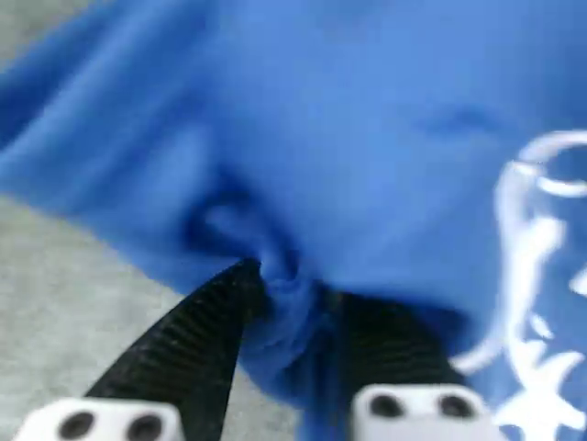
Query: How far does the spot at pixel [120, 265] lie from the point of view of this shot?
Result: It's roughly 4.8 inches from the lens.
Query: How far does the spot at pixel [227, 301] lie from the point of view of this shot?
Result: It's roughly 4.2 inches from the lens.
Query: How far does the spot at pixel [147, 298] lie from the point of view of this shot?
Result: It's roughly 5.0 inches from the lens.
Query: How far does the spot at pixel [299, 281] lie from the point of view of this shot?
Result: It's roughly 4.7 inches from the lens.
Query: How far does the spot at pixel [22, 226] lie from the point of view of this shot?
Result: It's roughly 4.6 inches from the lens.
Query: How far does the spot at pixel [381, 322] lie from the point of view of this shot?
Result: It's roughly 4.1 inches from the lens.
